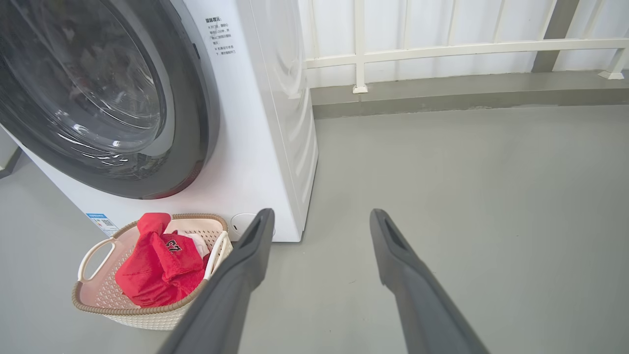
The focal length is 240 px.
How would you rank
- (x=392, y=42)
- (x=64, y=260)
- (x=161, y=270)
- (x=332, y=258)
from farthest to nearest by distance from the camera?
(x=392, y=42)
(x=64, y=260)
(x=332, y=258)
(x=161, y=270)

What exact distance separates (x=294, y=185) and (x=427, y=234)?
321 mm

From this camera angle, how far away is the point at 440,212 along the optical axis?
1.933ft

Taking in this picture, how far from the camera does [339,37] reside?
1025 mm

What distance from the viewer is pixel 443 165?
738 mm

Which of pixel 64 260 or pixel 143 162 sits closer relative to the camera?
pixel 143 162

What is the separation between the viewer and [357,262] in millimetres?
516

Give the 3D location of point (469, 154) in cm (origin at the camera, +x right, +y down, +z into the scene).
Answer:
(49.4, -7.0, 76.2)

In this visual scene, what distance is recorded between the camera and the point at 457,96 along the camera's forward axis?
39.42 inches

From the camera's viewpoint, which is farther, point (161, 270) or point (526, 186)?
point (526, 186)

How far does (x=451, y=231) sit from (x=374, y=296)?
239 mm

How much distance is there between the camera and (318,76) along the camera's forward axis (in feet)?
3.771

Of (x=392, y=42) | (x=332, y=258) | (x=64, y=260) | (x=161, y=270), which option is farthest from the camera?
(x=392, y=42)

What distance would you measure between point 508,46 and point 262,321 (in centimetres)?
132.3

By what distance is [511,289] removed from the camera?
1.357 feet

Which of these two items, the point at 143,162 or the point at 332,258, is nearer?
the point at 143,162

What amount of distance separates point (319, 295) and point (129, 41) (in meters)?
0.530

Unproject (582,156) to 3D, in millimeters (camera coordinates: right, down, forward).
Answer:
(784, -60, 664)

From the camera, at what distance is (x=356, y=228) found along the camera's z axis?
1.945 ft

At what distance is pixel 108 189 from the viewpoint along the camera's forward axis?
473 millimetres

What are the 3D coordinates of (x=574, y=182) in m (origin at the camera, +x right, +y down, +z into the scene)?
(0.671, 0.014, 0.590)

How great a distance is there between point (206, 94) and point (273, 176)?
0.582 ft

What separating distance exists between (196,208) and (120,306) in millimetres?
252
